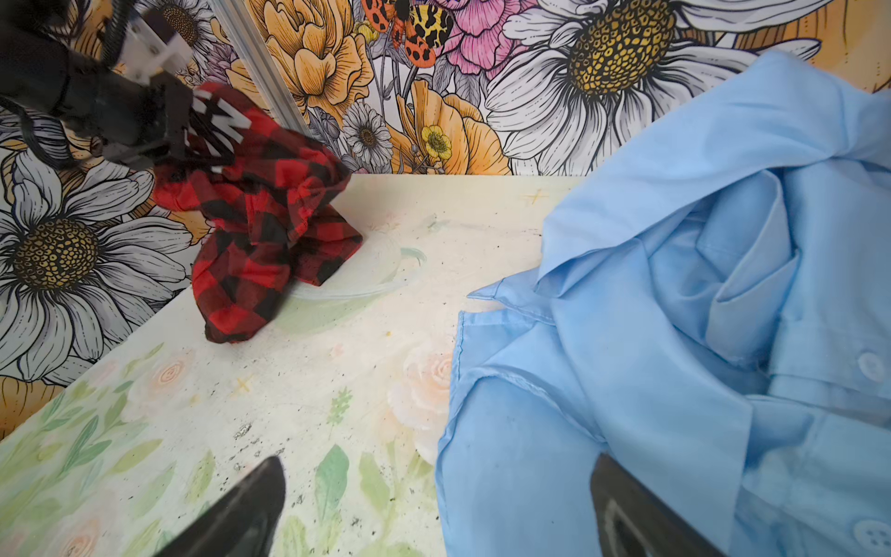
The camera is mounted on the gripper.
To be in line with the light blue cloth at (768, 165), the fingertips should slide 7 in right.
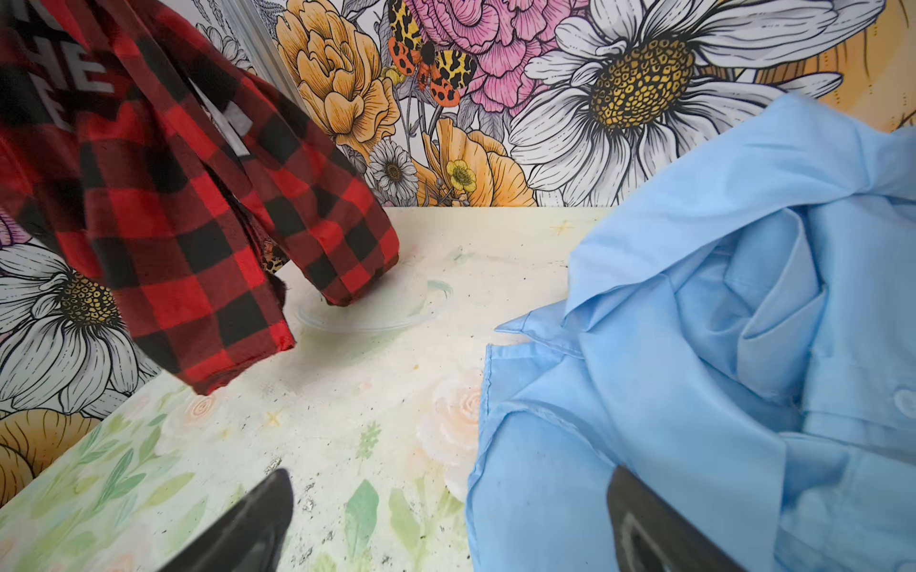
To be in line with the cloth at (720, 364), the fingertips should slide 7 in right.
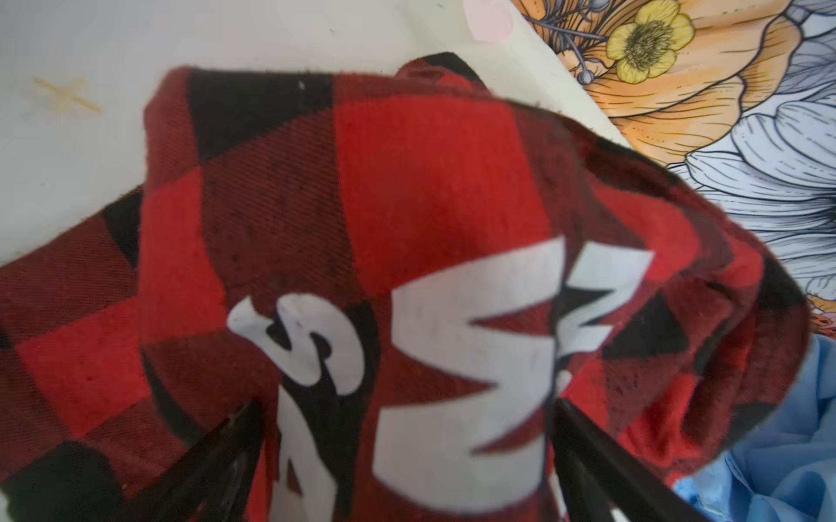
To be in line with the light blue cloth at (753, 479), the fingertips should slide 13 in right.
